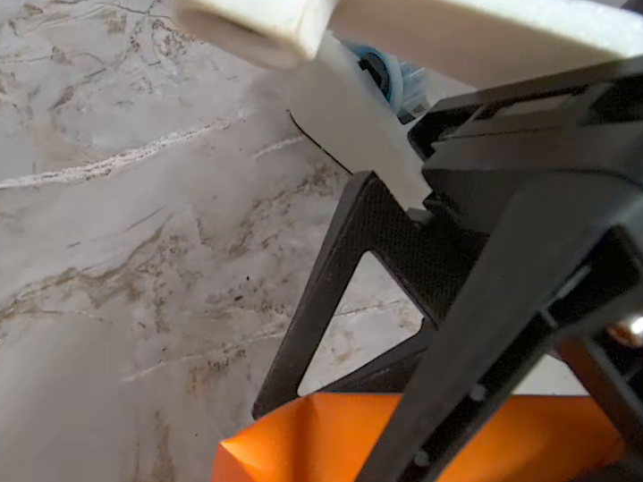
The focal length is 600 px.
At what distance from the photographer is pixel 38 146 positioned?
35.6 cm

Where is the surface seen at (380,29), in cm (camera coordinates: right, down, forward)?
(1.0, -4.0, 13.7)

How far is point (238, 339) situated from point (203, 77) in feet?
0.640

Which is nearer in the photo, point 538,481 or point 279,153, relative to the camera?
point 538,481

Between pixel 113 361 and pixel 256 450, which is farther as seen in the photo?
pixel 113 361

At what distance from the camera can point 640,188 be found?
3.92 inches

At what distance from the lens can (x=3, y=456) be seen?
9.33 inches

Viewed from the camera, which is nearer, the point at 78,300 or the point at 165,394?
the point at 165,394

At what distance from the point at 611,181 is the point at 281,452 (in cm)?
7.8

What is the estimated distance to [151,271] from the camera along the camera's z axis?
31.1cm

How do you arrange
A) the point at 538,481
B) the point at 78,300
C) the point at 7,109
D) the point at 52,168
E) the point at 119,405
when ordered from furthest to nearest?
the point at 7,109, the point at 52,168, the point at 78,300, the point at 119,405, the point at 538,481

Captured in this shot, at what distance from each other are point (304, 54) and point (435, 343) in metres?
0.058

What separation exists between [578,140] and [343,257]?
0.080 meters

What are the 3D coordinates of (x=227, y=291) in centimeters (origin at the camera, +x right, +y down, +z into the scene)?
(-5.1, 2.6, 31.1)

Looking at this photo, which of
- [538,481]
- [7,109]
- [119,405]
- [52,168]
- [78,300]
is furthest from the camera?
[7,109]

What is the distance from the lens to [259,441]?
0.435ft

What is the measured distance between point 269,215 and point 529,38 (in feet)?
0.756

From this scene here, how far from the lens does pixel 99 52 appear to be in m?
0.418

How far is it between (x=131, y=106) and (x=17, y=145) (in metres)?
0.076

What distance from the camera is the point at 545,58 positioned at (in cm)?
13.4

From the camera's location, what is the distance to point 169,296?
30.4 centimetres

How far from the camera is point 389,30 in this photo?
13.6cm

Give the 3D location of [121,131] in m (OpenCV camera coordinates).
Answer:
(-0.128, -0.064, 0.374)
